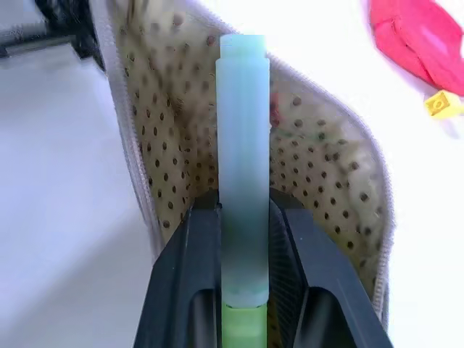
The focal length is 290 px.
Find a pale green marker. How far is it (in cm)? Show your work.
Position in the image: (244, 144)
Edge pixels: (219, 191), (268, 190)
Size in the image = √((268 − 219)² + (191 − 190)²) = 49 px
Real size ≈ 1.5 cm
Distance from the camera = focal length × real size ÷ size in the image = 290 × 1.5 ÷ 49 = 8.9 cm
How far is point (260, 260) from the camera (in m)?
0.091
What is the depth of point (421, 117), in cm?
41.8
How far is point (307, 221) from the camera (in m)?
0.074
